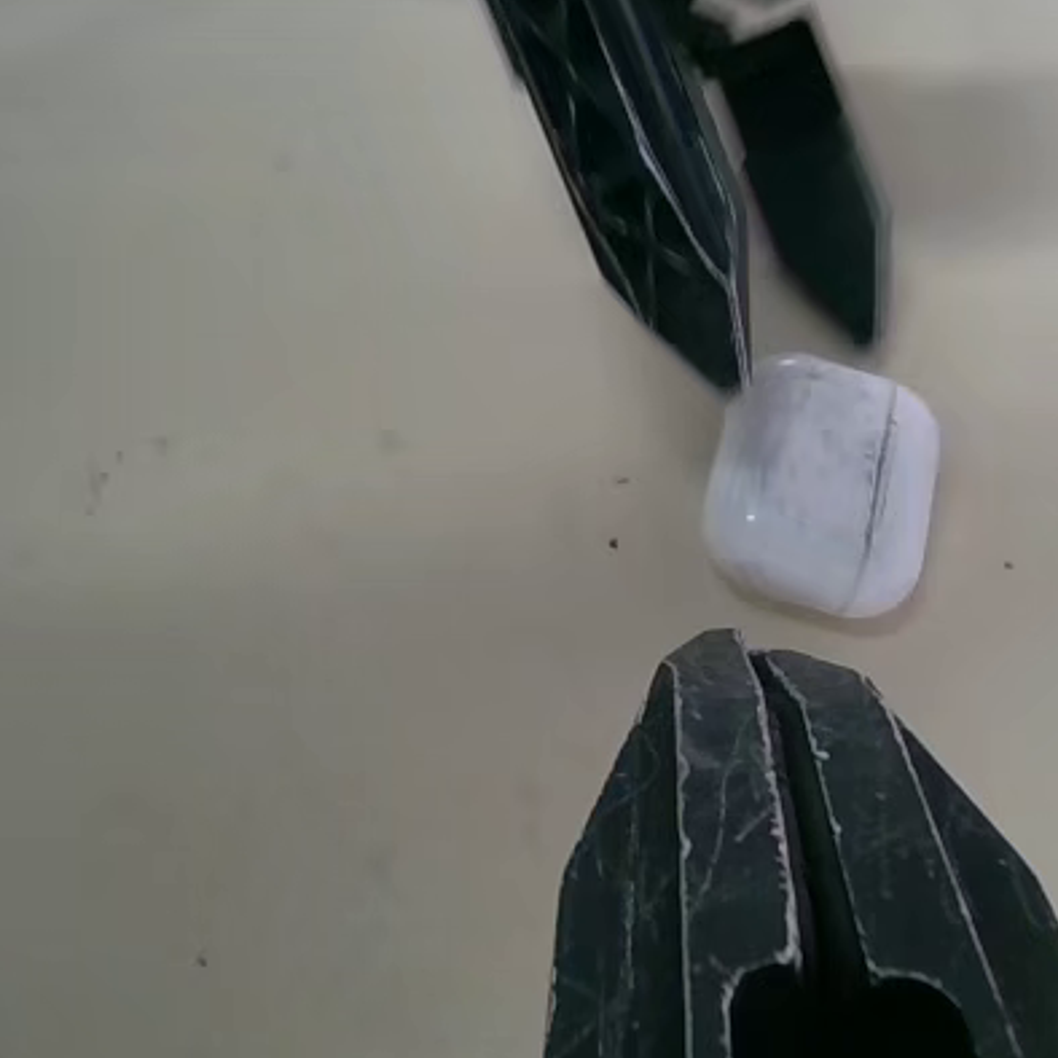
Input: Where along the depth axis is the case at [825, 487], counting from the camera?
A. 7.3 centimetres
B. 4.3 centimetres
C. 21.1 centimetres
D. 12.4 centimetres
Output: C
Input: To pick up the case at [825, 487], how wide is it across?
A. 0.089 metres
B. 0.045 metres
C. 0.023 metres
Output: B
